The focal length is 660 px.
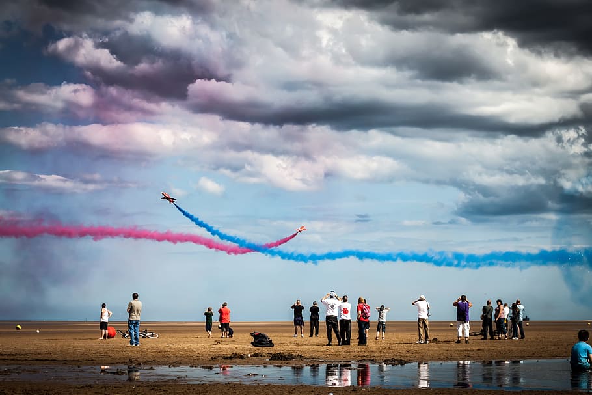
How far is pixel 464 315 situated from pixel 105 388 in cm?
2253

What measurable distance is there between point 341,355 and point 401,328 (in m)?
51.4

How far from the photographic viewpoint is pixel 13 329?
7838 cm

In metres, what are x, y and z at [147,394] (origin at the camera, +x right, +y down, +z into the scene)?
(-3.45, 4.57, 15.34)

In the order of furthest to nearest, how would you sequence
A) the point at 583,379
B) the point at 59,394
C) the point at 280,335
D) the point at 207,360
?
the point at 280,335
the point at 207,360
the point at 583,379
the point at 59,394

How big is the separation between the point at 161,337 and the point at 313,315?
39.4 feet

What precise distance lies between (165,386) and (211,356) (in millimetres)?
9733

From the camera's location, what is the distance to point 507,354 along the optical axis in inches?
1091

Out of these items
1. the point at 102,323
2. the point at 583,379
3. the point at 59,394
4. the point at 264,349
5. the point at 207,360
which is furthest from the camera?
the point at 102,323

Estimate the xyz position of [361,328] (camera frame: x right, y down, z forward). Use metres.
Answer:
(3.18, 6.39, 32.16)

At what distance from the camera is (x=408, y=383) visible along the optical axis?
57.8 feet

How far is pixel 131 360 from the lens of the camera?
24.2 metres

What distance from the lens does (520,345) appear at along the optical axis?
111 feet

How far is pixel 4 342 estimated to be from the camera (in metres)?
39.1

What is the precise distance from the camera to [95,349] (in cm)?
3072

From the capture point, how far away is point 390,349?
101 feet

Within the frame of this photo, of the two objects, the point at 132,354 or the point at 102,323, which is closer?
the point at 132,354

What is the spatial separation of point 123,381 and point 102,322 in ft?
72.8

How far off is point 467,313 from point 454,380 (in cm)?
1688

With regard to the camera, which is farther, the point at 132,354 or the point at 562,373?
the point at 132,354

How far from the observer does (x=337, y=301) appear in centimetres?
3167

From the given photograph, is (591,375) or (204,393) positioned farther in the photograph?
(591,375)

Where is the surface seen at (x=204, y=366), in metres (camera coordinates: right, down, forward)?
(-3.12, 5.75, 22.58)
